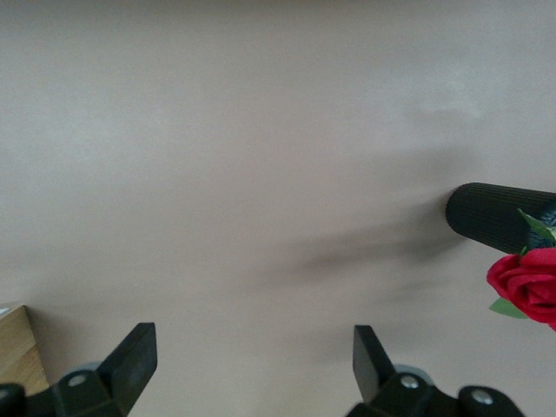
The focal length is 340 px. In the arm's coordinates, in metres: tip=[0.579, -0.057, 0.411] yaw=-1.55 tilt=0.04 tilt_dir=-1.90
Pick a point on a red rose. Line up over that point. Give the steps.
Red rose: at (524, 280)
Spot straight below the gripper: (261, 213)
Gap right in the picture ≈ 0.198 m
Gap up in the picture ≈ -0.007 m
Picture right, in the arm's axes = (cos(yaw), sin(yaw)) = (cos(-1.55), sin(-1.55)) = (0.021, -1.000)
Picture up, in the arm's axes = (-sin(yaw), cos(yaw)) = (1.000, 0.021)
Move = gap right × picture right + gap up × picture up = 0.198 × (0.021, -1.000) + (-0.007) × (1.000, 0.021) = (-0.003, -0.198) m
Goal = tip + move = (0.579, -0.057) + (-0.003, -0.198) = (0.576, -0.255) m
Distance to move = √((-0.003)² + (-0.198)²) = 0.198 m
Already lined up (within 0.02 m)? 0.198 ≥ 0.02, so no
